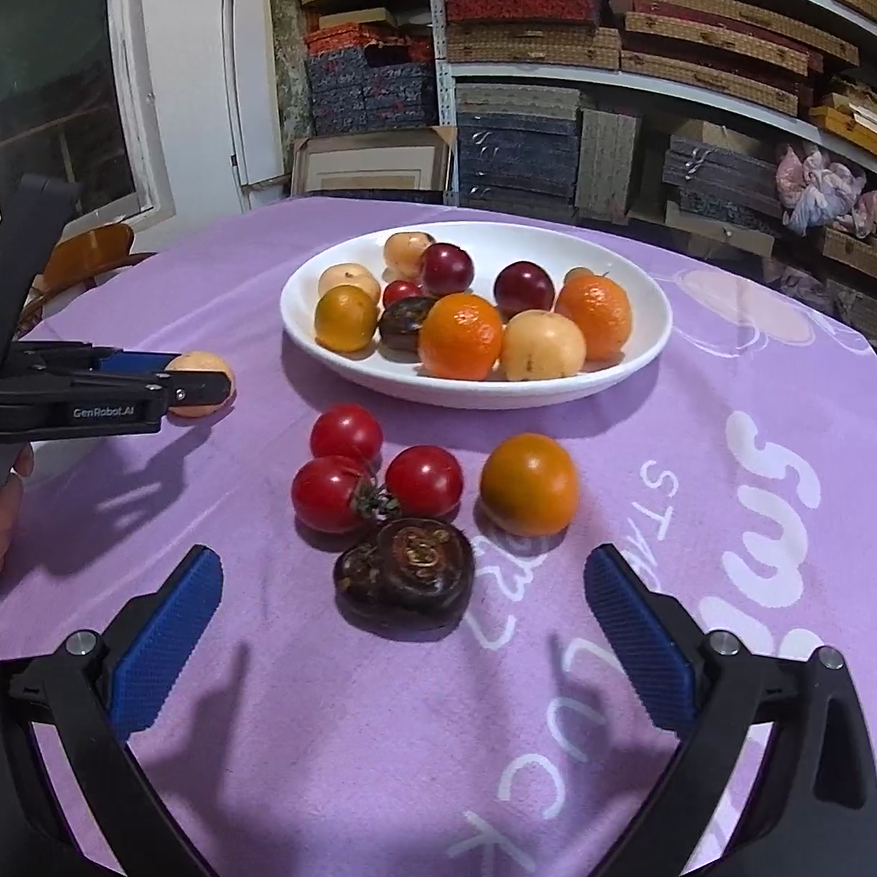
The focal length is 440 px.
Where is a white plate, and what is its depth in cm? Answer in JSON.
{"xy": [495, 246], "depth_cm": 36.1}
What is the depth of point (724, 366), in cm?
24.7
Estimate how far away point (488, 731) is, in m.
0.11
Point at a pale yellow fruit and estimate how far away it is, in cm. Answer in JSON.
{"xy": [543, 347], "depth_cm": 19.9}
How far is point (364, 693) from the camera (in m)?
0.12
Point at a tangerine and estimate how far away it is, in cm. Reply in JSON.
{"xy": [463, 330], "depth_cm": 20.2}
